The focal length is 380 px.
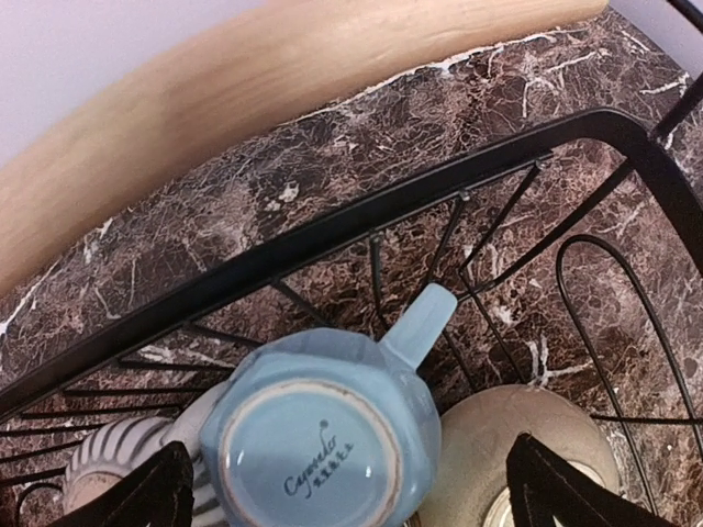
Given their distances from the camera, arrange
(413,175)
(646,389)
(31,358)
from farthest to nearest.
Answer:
(31,358)
(646,389)
(413,175)

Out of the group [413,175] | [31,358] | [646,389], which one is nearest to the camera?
[413,175]

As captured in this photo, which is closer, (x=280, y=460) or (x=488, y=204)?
(x=280, y=460)

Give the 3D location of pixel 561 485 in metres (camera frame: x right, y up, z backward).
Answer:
(0.048, -0.048, -0.063)

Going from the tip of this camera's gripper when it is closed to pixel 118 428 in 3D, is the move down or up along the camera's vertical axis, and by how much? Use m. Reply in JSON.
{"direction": "down", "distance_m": 0.020}

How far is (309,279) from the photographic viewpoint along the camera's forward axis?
9.39 inches

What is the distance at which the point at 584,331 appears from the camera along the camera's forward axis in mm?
211

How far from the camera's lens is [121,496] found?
6.1cm

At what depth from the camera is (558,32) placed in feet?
0.938

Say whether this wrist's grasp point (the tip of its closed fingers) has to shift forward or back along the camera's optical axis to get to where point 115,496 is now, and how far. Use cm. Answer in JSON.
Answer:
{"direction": "back", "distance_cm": 3.2}

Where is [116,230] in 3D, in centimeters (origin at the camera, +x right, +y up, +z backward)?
(-18.1, 2.8, -26.5)

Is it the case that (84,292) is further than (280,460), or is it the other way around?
(84,292)

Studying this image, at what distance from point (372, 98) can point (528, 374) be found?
0.229m

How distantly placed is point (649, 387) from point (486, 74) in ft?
0.905

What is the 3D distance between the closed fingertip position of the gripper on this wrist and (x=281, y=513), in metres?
0.023

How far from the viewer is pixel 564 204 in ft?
0.775

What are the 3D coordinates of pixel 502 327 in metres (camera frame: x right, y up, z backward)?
(0.100, -0.039, -0.218)

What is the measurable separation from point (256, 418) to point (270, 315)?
0.148m

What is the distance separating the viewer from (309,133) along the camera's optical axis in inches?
10.65

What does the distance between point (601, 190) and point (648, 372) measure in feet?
0.591

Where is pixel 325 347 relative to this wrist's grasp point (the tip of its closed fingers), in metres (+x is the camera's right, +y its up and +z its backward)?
(-0.007, 0.032, -0.007)

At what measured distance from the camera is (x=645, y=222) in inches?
8.89

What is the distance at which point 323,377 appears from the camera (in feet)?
0.296

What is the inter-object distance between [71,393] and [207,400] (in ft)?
0.584

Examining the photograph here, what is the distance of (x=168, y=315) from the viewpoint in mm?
83

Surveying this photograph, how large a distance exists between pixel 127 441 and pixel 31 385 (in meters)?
0.063

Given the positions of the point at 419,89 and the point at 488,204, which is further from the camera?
the point at 419,89
